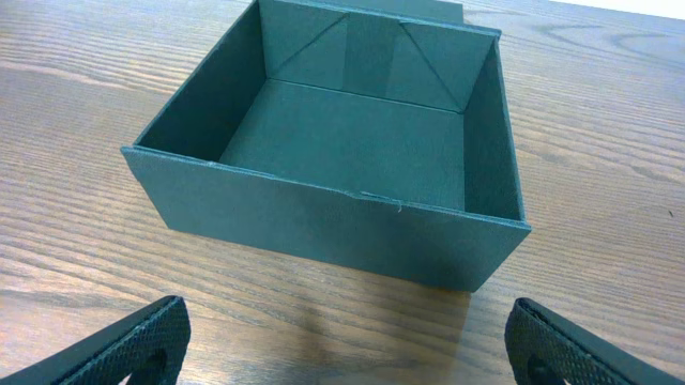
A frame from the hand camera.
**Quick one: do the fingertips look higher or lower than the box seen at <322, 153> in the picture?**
lower

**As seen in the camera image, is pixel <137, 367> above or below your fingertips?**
below

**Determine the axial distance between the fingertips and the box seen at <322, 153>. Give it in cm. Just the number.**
19.9

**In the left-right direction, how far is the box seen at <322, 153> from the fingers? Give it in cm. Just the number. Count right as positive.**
-1.8

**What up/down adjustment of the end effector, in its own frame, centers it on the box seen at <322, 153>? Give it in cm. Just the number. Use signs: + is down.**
2.4

